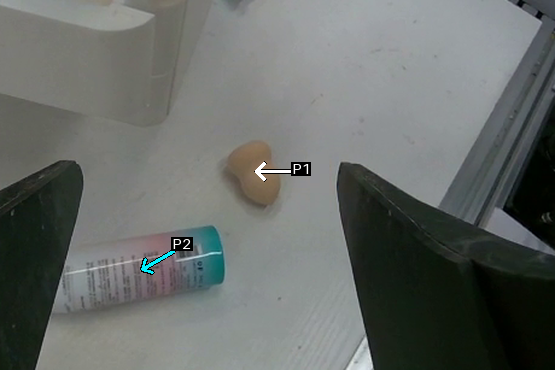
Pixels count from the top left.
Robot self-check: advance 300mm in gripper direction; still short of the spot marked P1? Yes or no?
no
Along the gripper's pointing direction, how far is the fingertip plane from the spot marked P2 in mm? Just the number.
45
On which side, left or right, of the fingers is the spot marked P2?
left
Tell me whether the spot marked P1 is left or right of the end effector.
right
